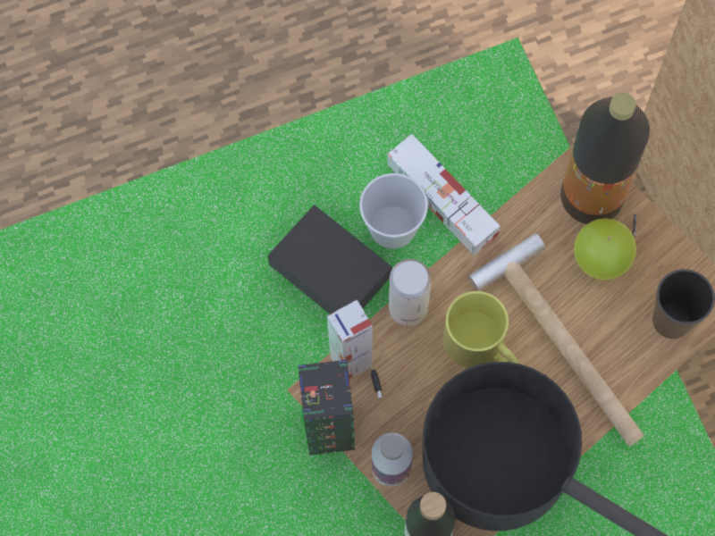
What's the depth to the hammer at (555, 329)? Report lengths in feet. 7.5 ft
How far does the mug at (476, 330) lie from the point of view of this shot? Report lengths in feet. 7.6 ft
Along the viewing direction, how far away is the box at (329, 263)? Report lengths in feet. 7.6 ft
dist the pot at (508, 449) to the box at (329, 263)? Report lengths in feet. 1.1 ft
